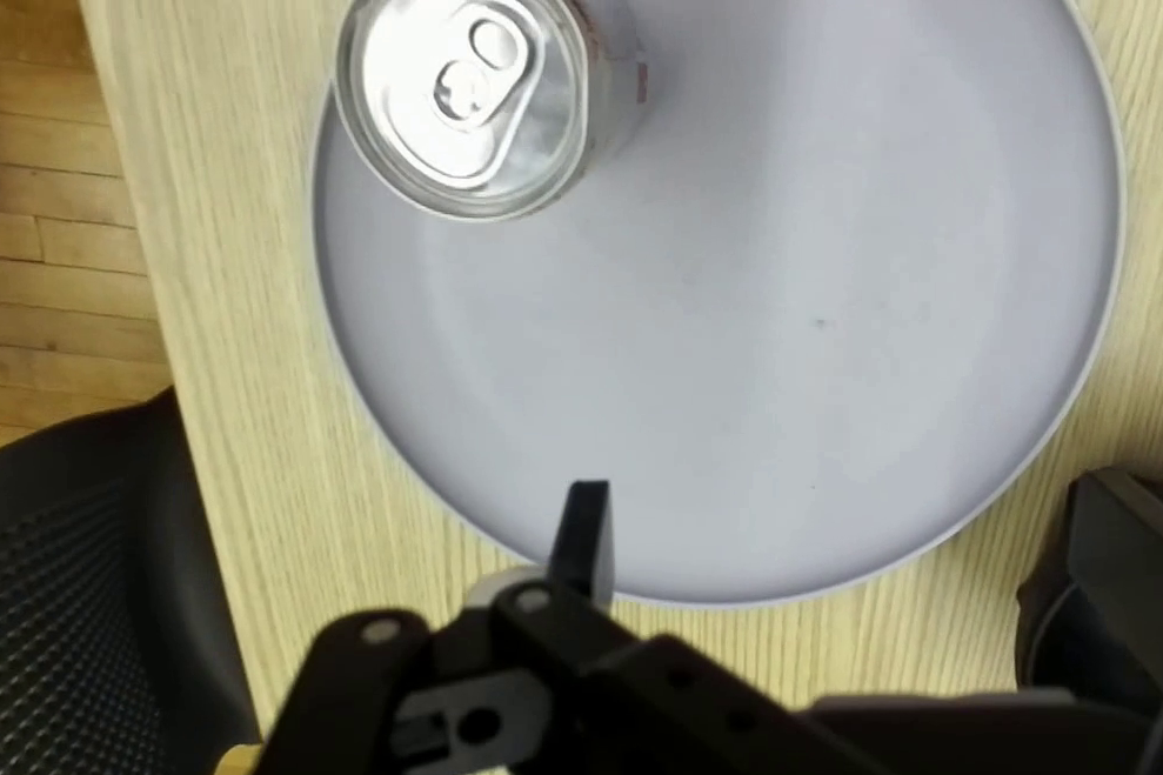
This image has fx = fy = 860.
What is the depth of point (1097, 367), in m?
0.31
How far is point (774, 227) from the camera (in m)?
0.29
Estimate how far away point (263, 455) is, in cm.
33.6
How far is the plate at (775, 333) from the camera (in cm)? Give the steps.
Physical span ≈ 26.4 cm
Edges: (323, 302), (1110, 302)
Apparent span = 1110 − 323 = 787 px
Depth = focal length × physical span / apparent span = 860 × 26.4 / 787 = 28.8 cm
